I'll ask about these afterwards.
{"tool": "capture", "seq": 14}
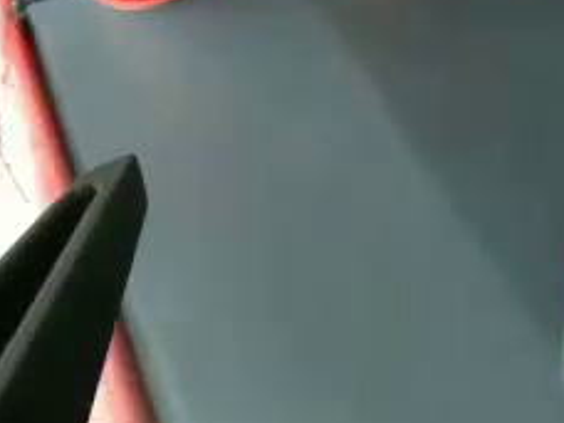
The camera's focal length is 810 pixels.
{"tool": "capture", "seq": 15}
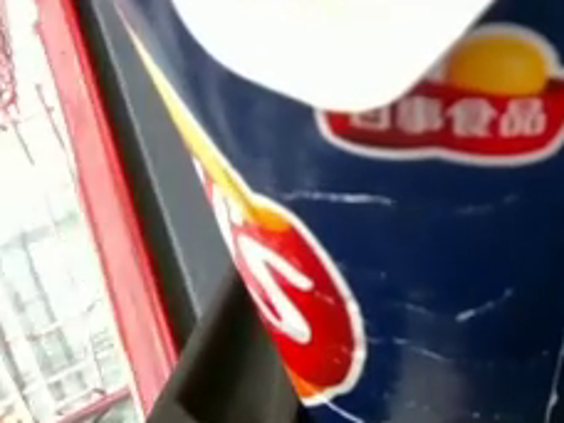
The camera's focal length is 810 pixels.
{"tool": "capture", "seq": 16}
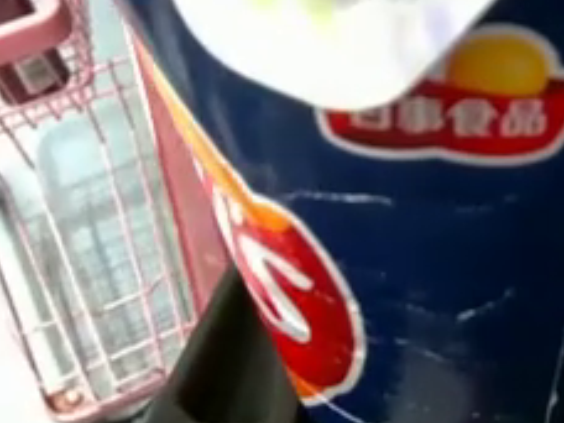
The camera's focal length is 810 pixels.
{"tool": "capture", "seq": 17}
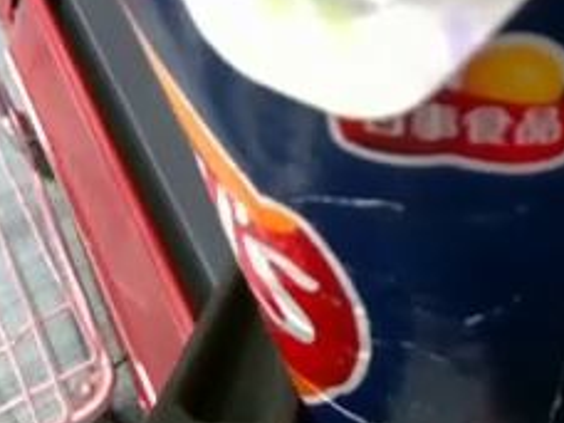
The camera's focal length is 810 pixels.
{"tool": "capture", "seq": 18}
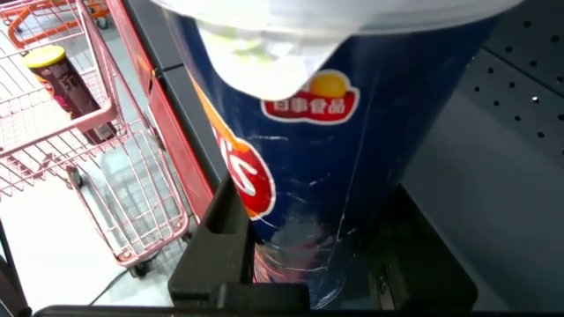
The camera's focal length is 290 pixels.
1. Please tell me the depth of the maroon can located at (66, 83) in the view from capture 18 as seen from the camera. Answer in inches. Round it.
22 inches
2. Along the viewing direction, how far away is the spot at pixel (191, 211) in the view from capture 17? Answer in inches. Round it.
11 inches
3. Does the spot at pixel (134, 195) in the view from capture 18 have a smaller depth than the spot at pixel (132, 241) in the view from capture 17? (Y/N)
N
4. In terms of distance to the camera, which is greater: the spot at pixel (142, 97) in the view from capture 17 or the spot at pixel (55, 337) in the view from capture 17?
the spot at pixel (55, 337) in the view from capture 17
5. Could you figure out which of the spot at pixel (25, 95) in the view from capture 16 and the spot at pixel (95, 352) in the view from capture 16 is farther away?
the spot at pixel (95, 352) in the view from capture 16
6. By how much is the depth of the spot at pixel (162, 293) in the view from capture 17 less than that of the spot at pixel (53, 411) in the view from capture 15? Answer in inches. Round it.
36 inches
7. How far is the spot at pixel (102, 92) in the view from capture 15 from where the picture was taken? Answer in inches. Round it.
14 inches
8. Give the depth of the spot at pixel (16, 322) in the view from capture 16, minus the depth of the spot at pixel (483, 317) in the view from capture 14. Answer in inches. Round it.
37 inches
